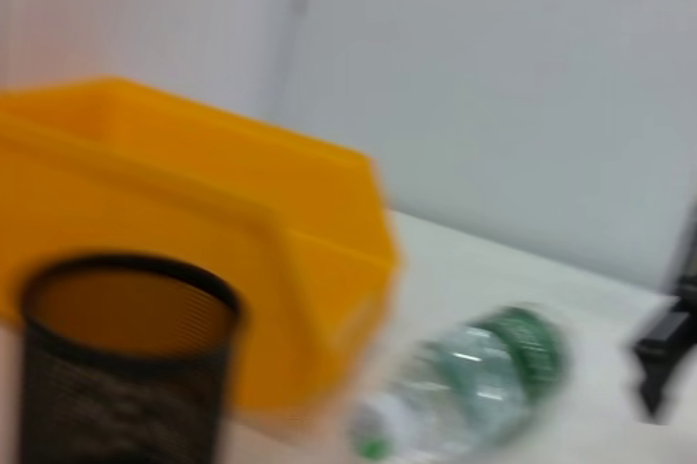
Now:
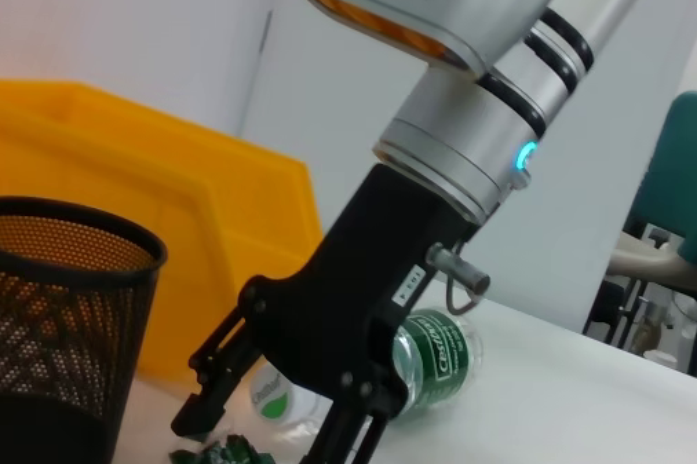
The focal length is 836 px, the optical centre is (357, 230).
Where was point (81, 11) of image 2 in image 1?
[117, 2]
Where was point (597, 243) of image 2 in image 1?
[677, 197]
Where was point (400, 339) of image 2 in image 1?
[490, 350]
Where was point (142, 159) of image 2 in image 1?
[202, 182]
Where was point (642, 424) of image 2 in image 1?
out of view
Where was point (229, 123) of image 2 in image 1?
[275, 91]
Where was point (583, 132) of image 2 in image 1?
[659, 79]
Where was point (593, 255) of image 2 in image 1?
[673, 211]
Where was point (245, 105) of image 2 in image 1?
[290, 70]
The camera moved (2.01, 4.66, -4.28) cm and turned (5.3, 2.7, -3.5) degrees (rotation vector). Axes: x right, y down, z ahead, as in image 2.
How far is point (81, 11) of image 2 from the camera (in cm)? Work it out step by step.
Match in image 1: (117, 2)
Lens distortion: small
With the camera's turn undone = (117, 2) rotated by (-5.3, -2.7, 3.5) degrees = (91, 65)
Parallax in y = 65 − 11 = 54 px
Pixels from centre = 65 − 230 = -165 px
Depth = (focal length × move down − pixels from centre × move ahead) / parallax = (836 × 4.66 − (-165) × (-4.28)) / 54 = (3895.76 − 706.2) / 54 = 3189.56 / 54 = 59.1 cm
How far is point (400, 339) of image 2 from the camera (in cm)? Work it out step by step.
Match in image 1: (490, 350)
Lens distortion: small
With the camera's turn undone = (490, 350) rotated by (-5.3, -2.7, 3.5) degrees = (442, 436)
Parallax in y = 436 − 339 = 97 px
Pixels from centre = 436 − 230 = 206 px
Depth = (focal length × move down − pixels from centre × move ahead) / parallax = (836 × 4.66 − 206 × (-4.28)) / 97 = (3895.76 − (-881.68)) / 97 = 4777.44 / 97 = 49.3 cm
